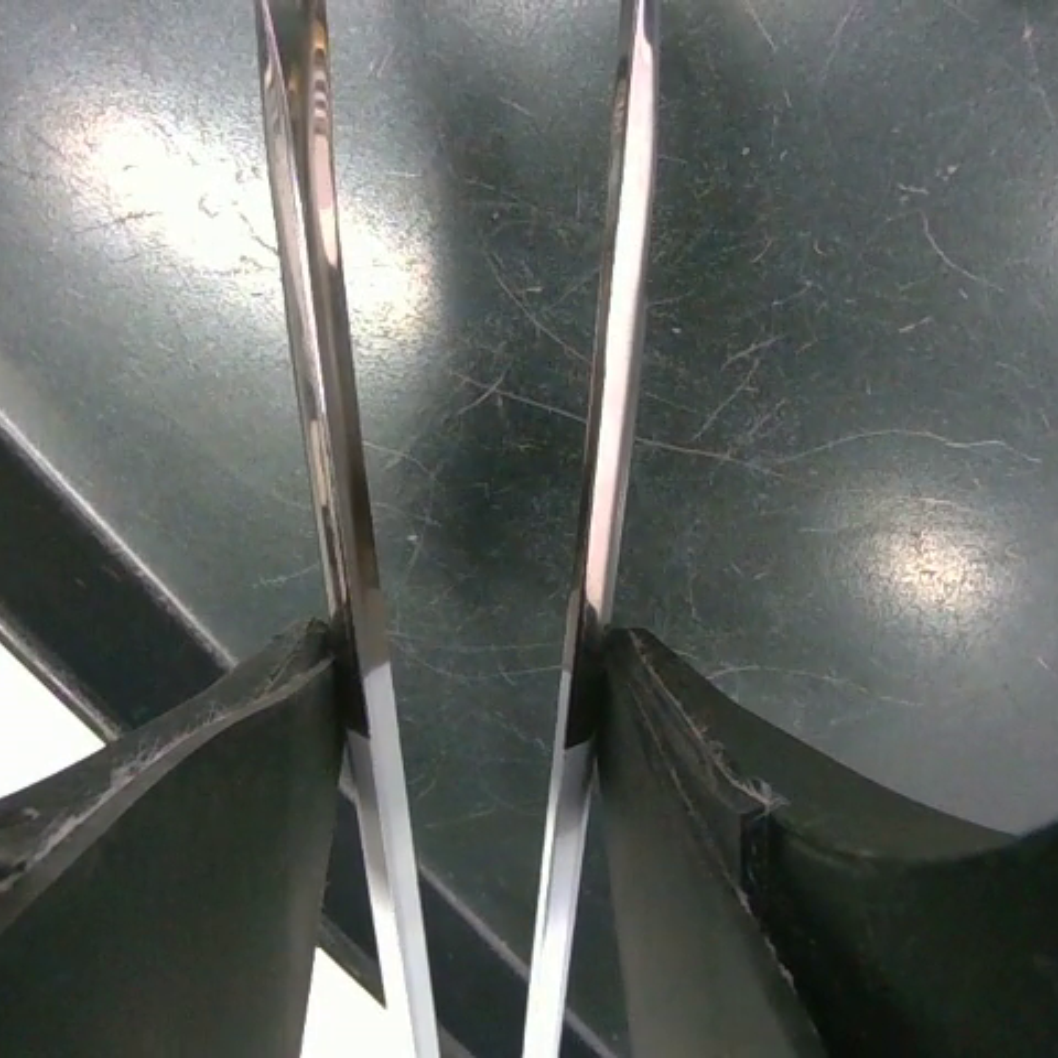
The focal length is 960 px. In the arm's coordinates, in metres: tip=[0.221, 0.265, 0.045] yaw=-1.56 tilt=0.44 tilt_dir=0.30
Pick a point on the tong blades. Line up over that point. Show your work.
Tong blades: at (318, 331)
Going straight down, the gripper lands at: (495, 539)
Gap right in the picture: about -0.018 m
Gap up in the picture: about 0.050 m
Picture right, in the arm's axes = (cos(yaw), sin(yaw)) = (cos(-1.56), sin(-1.56)) = (0.011, -1.000)
Picture up, in the arm's axes = (-sin(yaw), cos(yaw)) = (1.000, 0.011)
Move = gap right * picture right + gap up * picture up = -0.018 * (0.011, -1.000) + 0.050 * (1.000, 0.011) = (0.050, 0.019) m
Target = tip + move = (0.221, 0.265) + (0.050, 0.019) = (0.271, 0.284) m
Distance to move = sqrt(0.050^2 + 0.019^2) = 0.053 m
Lined up to begin with (within 0.02 m)? 0.053 >= 0.02, so no
